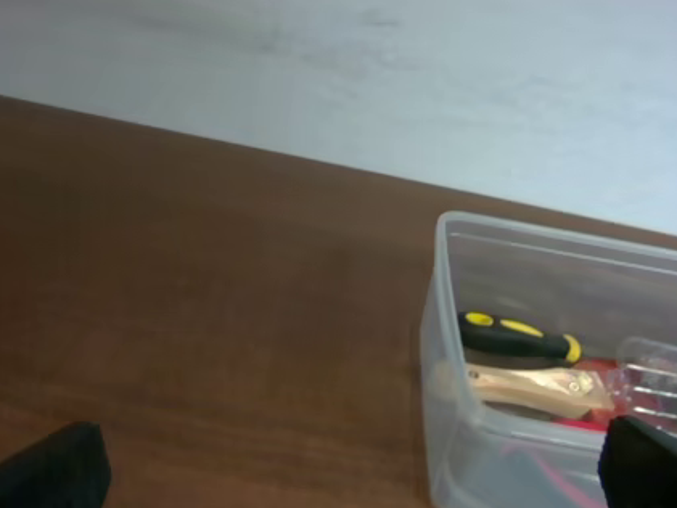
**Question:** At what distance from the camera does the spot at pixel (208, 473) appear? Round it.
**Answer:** 29 centimeters, roughly.

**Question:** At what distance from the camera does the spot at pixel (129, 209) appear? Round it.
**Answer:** 50 centimeters, roughly.

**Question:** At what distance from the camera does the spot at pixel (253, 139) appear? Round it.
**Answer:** 66 centimeters, roughly.

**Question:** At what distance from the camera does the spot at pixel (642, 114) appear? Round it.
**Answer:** 56 centimeters, roughly.

